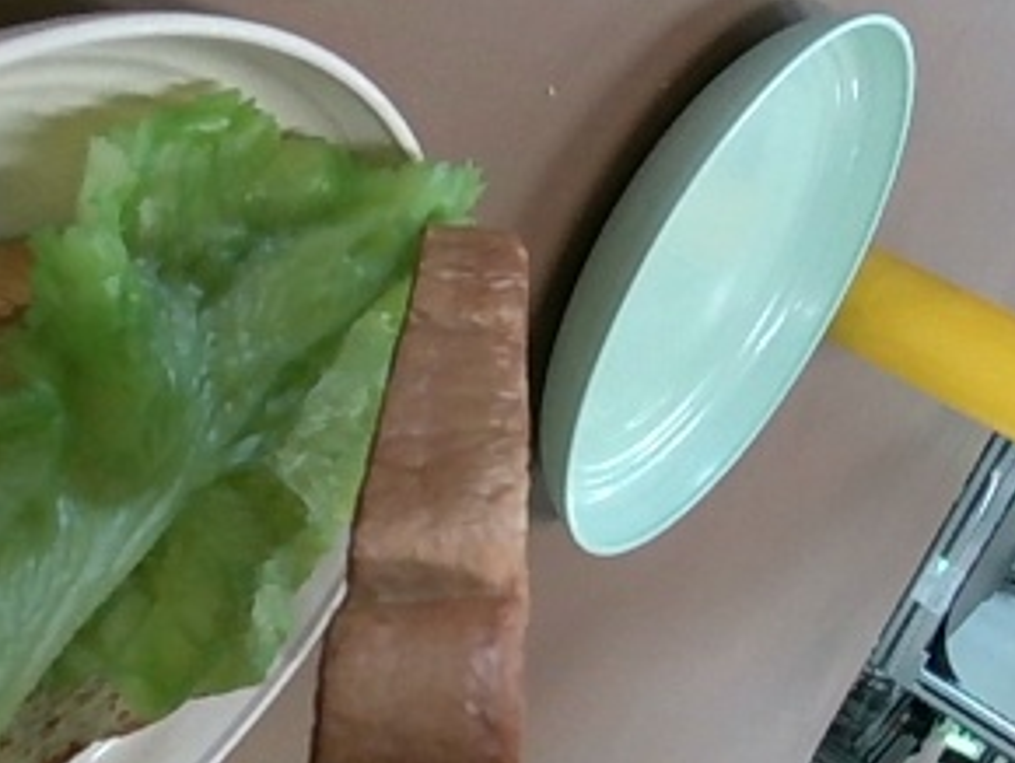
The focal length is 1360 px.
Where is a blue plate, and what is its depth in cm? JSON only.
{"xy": [726, 257], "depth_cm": 48.1}
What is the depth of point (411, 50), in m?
0.286
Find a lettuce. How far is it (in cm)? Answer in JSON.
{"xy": [120, 519], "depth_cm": 20.6}
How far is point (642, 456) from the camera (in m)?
0.501
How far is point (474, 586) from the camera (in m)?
0.135
